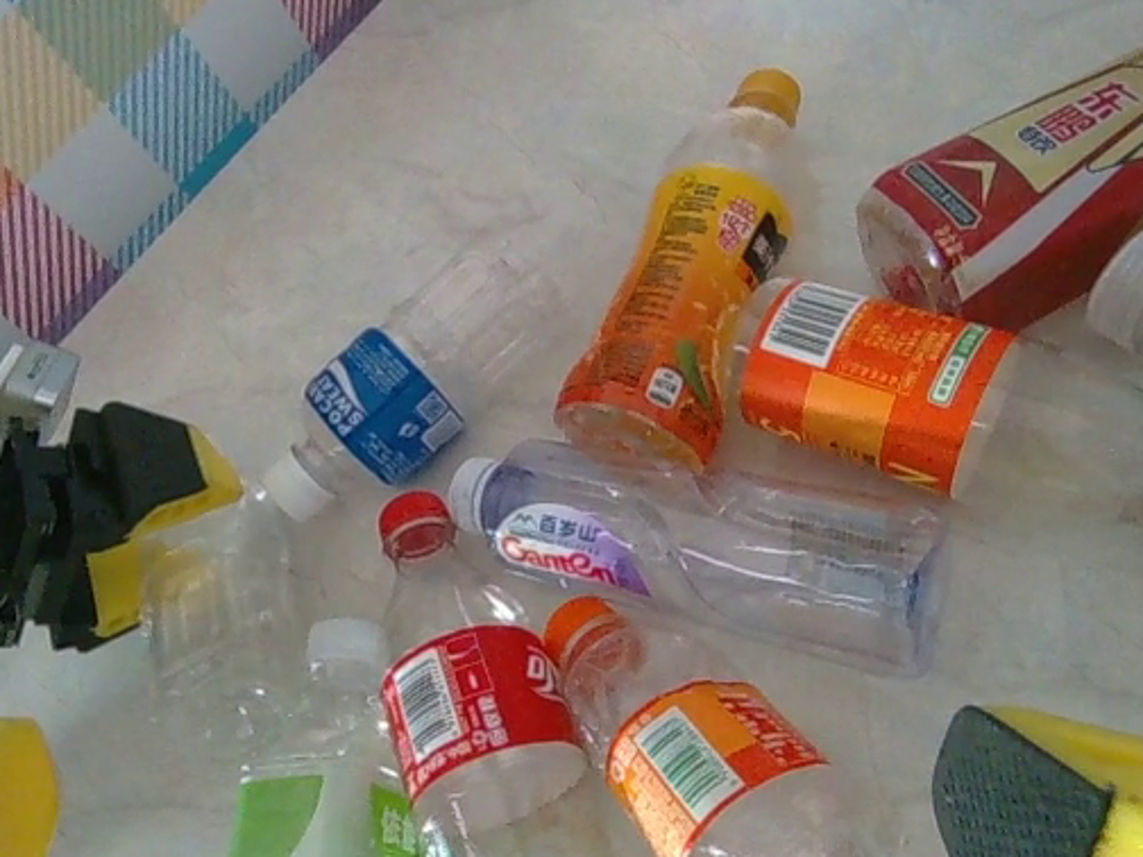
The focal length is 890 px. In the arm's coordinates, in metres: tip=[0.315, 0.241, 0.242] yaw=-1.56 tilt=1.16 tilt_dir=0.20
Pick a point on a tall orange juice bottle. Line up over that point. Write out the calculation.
Tall orange juice bottle: pixel (688, 307)
Going straight down, the gripper lands: below the image
Gap right in the image ≈ 0.012 m
Gap up in the image ≈ 0.218 m
Image right, in the arm's axes = (cos(yaw), sin(yaw)) = (cos(-1.56), sin(-1.56)) = (0.011, -1.000)
Image up, in the arm's axes = (-sin(yaw), cos(yaw)) = (1.000, 0.011)
Move = gap right × image right + gap up × image up = 0.012 × (0.011, -1.000) + 0.218 × (1.000, 0.011) = (0.218, -0.010) m
Target = tip + move = (0.315, 0.241) + (0.218, -0.010) = (0.533, 0.231) m
Distance to move = √(0.218² + (-0.010)²) = 0.218 m
Lined up before moving (within 0.02 m)? 0.218 ≥ 0.02, so no
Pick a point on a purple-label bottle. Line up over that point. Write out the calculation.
Purple-label bottle: pixel (674, 558)
Going straight down, the gripper lands: below the image
Gap right in the image ≈ -0.010 m
Gap up in the image ≈ 0.118 m
Image right, in the arm's axes = (cos(yaw), sin(yaw)) = (cos(-1.56), sin(-1.56)) = (0.011, -1.000)
Image up, in the arm's axes = (-sin(yaw), cos(yaw)) = (1.000, 0.011)
Move = gap right × image right + gap up × image up = -0.010 × (0.011, -1.000) + 0.118 × (1.000, 0.011) = (0.118, 0.011) m
Target = tip + move = (0.315, 0.241) + (0.118, 0.011) = (0.433, 0.252) m
Distance to move = √(0.118² + 0.011²) = 0.119 m
Lined up before moving (within 0.02 m)? 0.119 ≥ 0.02, so no
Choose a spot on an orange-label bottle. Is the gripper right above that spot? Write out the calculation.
Orange-label bottle: pixel (720, 762)
Going straight down, the gripper lands: below the image
Gap right in the image ≈ -0.004 m
Gap up in the image ≈ 0.046 m
Image right, in the arm's axes = (cos(yaw), sin(yaw)) = (cos(-1.56), sin(-1.56)) = (0.011, -1.000)
Image up, in the arm's axes = (-sin(yaw), cos(yaw)) = (1.000, 0.011)
Move = gap right × image right + gap up × image up = -0.004 × (0.011, -1.000) + 0.046 × (1.000, 0.011) = (0.046, 0.005) m
Target = tip + move = (0.315, 0.241) + (0.046, 0.005) = (0.361, 0.246) m
Distance to move = √(0.046² + 0.005²) = 0.046 m
Lined up (within 0.02 m)? 0.046 ≥ 0.02, so no
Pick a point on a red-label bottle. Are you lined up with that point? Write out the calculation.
Red-label bottle: pixel (459, 717)
Going straight down, the gripper lands: below the image
Gap right in the image ≈ -0.083 m
Gap up in the image ≈ 0.073 m
Image right, in the arm's axes = (cos(yaw), sin(yaw)) = (cos(-1.56), sin(-1.56)) = (0.011, -1.000)
Image up, in the arm's axes = (-sin(yaw), cos(yaw)) = (1.000, 0.011)
Move = gap right × image right + gap up × image up = -0.083 × (0.011, -1.000) + 0.073 × (1.000, 0.011) = (0.072, 0.084) m
Target = tip + move = (0.315, 0.241) + (0.072, 0.084) = (0.387, 0.325) m
Distance to move = √(0.072² + 0.084²) = 0.111 m
Lined up (within 0.02 m)? 0.111 ≥ 0.02, so no
